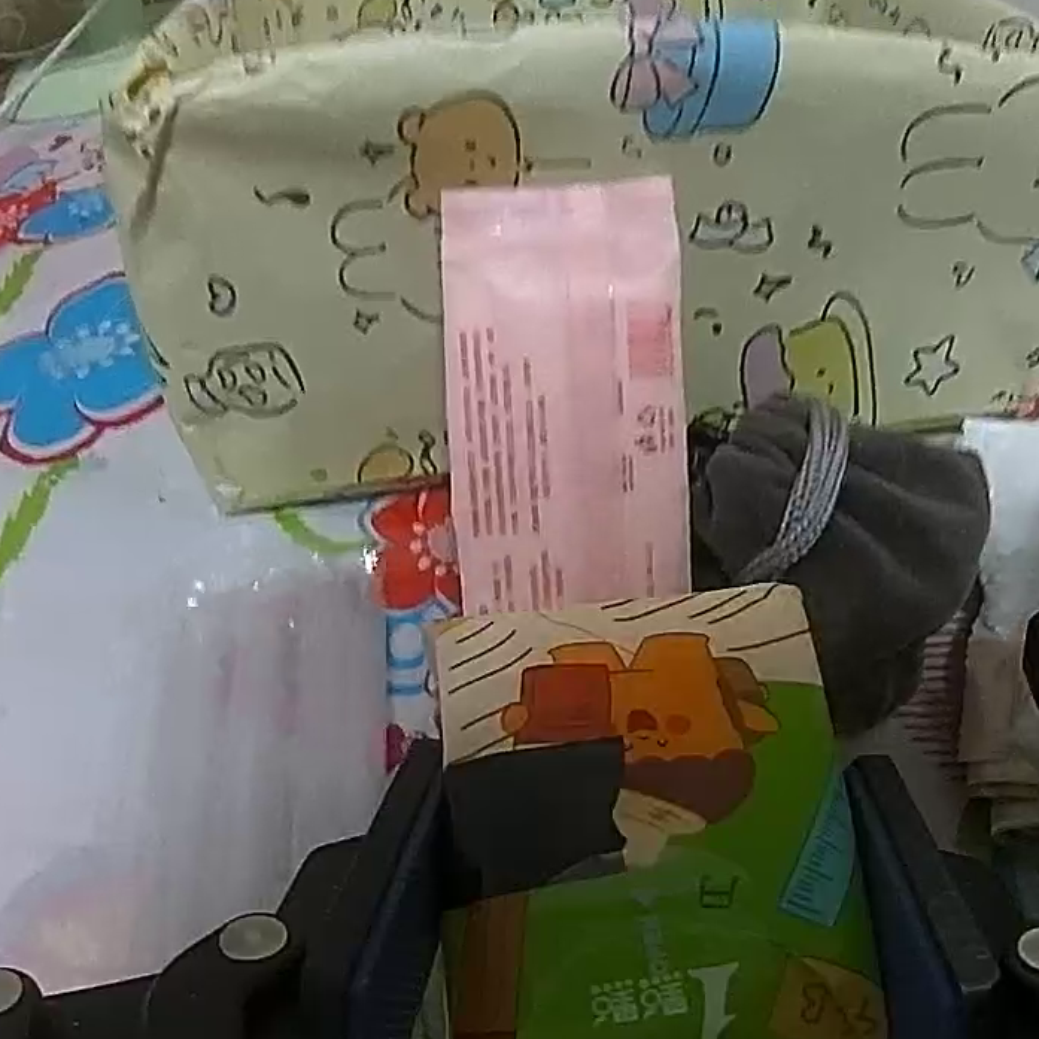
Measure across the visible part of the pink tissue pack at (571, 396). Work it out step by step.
Actual size ≈ 3.8 cm
Endpoints: (444, 402), (682, 392)
Apparent size = √((682 - 444)² + (402 - 392)²) = 238 px
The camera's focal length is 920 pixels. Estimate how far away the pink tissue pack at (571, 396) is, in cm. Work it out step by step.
Depth = focal length × actual size / apparent size = 920 × 3.8 / 238 = 14.7 cm
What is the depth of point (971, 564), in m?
0.154
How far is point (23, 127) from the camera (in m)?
0.373
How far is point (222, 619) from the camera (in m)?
0.168
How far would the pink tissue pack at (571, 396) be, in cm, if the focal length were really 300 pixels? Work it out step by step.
Depth = focal length × actual size / apparent size = 300 × 3.8 / 238 = 4.8 cm
